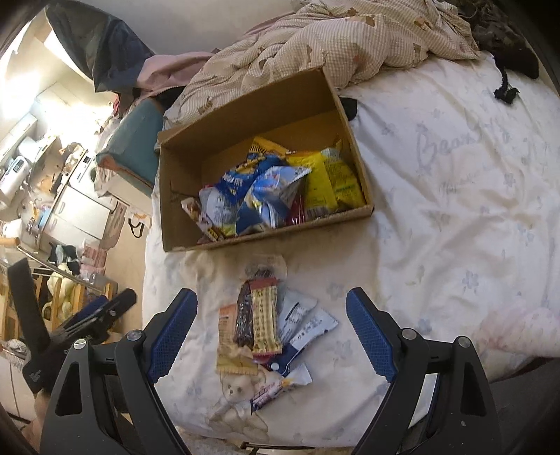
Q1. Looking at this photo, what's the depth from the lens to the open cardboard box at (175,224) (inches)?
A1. 12.5 inches.

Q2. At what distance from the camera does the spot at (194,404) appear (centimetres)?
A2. 23.9 centimetres.

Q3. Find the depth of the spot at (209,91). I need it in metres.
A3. 0.597 metres.

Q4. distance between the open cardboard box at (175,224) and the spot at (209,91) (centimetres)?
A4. 54.5 centimetres.

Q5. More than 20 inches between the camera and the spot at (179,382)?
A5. No.

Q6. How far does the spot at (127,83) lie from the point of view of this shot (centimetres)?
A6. 63.4 centimetres.

